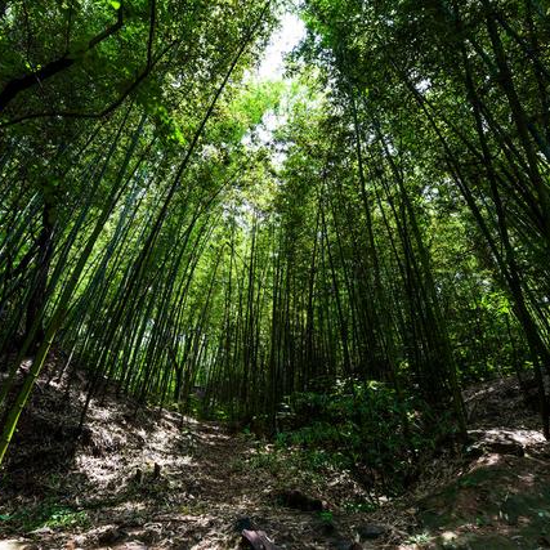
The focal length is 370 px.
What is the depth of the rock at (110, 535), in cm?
229.1
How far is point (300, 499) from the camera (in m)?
2.855
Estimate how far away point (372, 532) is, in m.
2.220
